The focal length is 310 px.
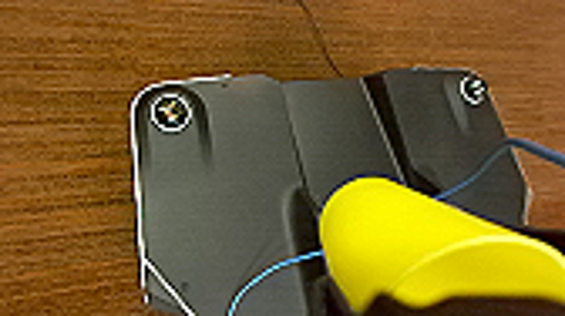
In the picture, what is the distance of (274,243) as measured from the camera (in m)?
0.409

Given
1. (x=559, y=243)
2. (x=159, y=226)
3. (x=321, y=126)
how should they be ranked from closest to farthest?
1. (x=559, y=243)
2. (x=159, y=226)
3. (x=321, y=126)

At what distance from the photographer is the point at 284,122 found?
18.33 inches

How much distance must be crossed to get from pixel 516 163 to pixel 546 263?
56.5 cm

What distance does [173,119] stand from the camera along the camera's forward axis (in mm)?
427

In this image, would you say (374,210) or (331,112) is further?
(331,112)

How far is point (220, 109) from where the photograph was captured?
0.449m

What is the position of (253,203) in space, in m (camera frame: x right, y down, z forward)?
(-0.039, 0.062, 0.420)

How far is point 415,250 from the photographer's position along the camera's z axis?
0.121 metres

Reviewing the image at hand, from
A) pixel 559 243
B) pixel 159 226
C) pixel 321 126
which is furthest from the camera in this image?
pixel 321 126

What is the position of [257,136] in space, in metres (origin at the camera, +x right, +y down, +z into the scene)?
(-0.037, -0.033, 0.450)

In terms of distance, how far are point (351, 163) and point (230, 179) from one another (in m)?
0.209

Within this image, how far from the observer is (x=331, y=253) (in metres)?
0.161

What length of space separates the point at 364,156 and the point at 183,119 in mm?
300

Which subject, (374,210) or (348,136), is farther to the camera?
(348,136)

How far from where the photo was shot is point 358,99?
55.4 centimetres

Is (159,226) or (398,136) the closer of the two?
(159,226)

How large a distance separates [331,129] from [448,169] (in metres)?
0.214

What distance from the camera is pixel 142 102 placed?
0.430 m

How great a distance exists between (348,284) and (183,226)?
0.302 metres

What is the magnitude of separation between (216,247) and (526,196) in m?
0.553

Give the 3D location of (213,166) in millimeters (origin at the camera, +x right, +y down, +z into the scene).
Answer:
(-96, 12, 424)

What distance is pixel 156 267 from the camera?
0.377m
